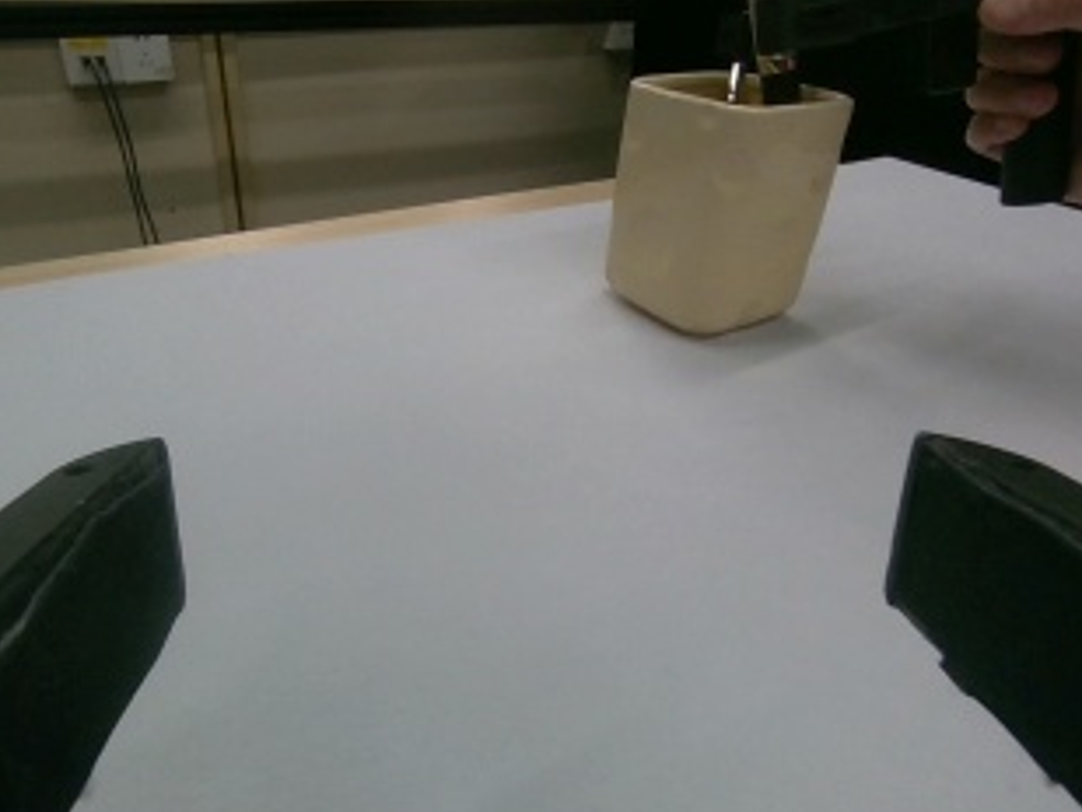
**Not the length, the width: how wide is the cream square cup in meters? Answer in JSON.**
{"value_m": 0.10}

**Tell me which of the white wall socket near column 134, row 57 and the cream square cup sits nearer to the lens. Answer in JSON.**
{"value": "cream square cup"}

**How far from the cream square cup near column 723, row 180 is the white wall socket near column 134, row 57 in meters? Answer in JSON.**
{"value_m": 1.26}

